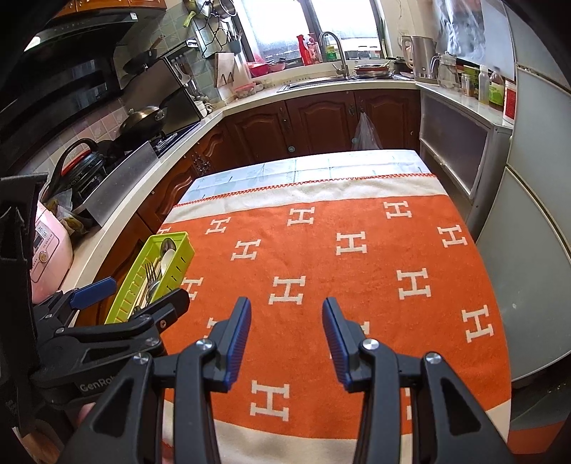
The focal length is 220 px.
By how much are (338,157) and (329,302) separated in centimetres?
48.8

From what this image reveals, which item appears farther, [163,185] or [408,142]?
[408,142]

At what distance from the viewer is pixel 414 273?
0.26m

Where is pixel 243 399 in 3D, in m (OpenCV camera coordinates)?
(-0.050, 0.181, 0.208)

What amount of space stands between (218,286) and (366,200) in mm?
300

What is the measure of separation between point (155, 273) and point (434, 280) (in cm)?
48.4

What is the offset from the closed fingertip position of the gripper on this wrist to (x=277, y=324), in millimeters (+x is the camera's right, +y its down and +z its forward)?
(-13, 64, 139)

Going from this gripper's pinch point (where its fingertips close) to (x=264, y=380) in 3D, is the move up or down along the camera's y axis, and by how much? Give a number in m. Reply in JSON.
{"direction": "down", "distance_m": 0.121}

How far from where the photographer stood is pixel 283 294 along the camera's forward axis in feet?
0.97

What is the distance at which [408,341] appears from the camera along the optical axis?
8.15 inches

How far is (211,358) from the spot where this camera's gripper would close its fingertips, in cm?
6.4

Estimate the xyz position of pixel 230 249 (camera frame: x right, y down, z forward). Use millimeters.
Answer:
(-99, 5, 381)

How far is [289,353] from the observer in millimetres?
238

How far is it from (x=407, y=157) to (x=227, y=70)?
1.28 m

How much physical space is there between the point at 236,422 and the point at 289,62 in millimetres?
1865

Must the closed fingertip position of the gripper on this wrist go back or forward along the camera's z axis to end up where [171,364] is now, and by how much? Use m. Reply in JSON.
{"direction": "back", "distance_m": 0.060}

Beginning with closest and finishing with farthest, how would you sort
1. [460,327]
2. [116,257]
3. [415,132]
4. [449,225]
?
[460,327]
[449,225]
[116,257]
[415,132]

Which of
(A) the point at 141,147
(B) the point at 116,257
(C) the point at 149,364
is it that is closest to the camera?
(C) the point at 149,364

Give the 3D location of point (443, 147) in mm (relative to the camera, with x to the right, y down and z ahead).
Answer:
(709, -445, 720)

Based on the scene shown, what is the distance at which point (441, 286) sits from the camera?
0.774ft

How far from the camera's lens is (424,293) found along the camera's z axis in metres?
0.24

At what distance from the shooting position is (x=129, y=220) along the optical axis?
0.49 m

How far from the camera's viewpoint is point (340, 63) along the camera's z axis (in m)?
1.06

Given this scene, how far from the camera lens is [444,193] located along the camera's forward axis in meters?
0.34

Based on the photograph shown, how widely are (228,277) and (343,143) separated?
1.07 m

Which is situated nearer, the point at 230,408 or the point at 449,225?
the point at 230,408

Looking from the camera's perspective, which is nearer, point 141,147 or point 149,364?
point 149,364
